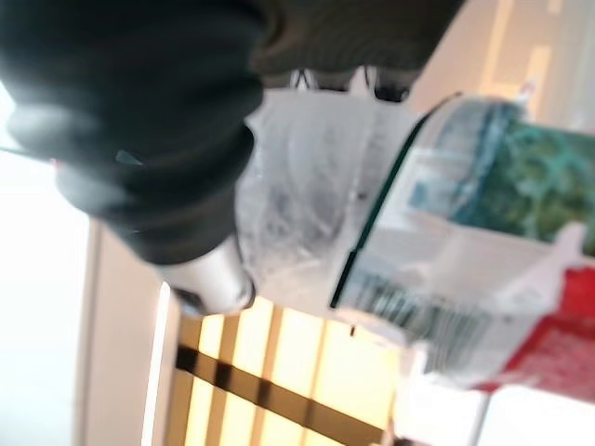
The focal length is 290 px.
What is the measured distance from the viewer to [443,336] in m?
0.072

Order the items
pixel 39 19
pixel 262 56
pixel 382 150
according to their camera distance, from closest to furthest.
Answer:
pixel 39 19 < pixel 262 56 < pixel 382 150

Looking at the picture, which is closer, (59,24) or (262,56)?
(59,24)

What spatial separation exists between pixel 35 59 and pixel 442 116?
0.261 ft

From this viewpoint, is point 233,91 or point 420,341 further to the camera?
point 420,341

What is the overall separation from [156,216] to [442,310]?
6.7 centimetres

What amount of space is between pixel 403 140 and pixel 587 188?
0.041 metres

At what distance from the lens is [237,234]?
0.081m

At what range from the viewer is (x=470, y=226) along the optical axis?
68mm

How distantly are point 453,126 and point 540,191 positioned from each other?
24 mm

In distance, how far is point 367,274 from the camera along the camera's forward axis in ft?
0.246

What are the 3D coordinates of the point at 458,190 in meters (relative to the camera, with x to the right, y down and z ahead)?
(0.041, -0.011, 0.069)

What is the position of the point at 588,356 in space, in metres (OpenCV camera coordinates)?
(0.067, 0.026, 0.063)

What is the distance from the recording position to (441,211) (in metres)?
0.070

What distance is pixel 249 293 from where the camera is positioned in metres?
0.095

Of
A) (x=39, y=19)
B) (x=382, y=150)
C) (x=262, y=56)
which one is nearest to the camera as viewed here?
(x=39, y=19)

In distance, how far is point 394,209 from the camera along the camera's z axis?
72 mm

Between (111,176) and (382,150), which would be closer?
(111,176)

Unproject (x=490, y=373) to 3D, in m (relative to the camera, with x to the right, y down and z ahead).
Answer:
(0.050, 0.033, 0.070)

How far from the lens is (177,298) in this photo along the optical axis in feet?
0.292

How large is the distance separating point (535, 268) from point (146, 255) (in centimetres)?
8.7

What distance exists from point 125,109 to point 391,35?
57 mm

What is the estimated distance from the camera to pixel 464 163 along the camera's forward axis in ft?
0.226
